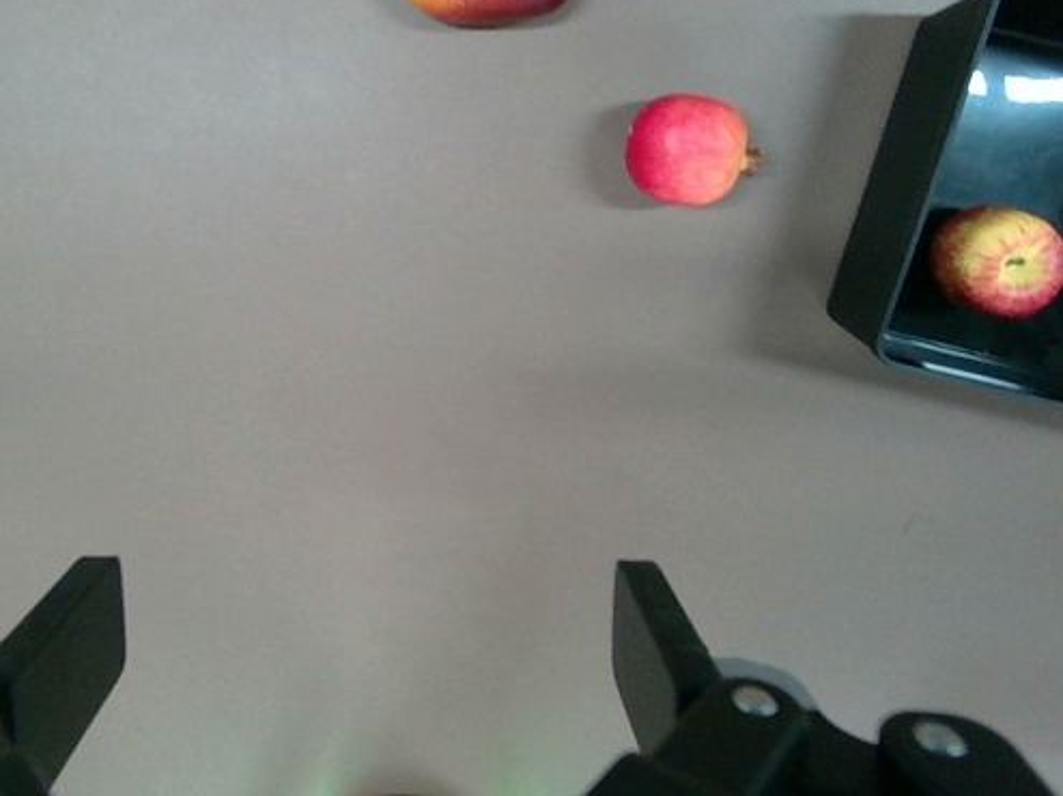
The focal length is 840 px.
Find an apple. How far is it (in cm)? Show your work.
Location: (999, 259)
Endpoints: (982, 311), (1016, 209)
Apparent size = √((1016 − 982)² + (311 − 209)²) = 108 px
Actual size ≈ 6.8 cm
Distance = focal length × actual size / apparent size = 840 × 6.8 / 108 = 52.9 cm
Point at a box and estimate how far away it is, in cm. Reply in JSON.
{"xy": [995, 123], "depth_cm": 57.9}
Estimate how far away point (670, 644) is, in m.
0.120
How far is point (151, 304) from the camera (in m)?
0.646
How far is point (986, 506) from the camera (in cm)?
62.6
